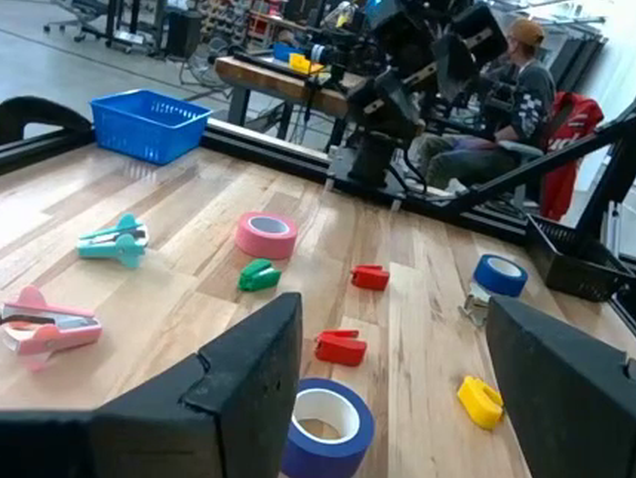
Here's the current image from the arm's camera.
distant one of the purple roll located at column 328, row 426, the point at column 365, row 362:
point at column 365, row 362
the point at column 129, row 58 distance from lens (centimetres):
430
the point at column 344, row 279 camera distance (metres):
0.52
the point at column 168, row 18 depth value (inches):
162
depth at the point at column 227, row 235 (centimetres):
55
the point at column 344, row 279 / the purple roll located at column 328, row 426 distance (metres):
0.23
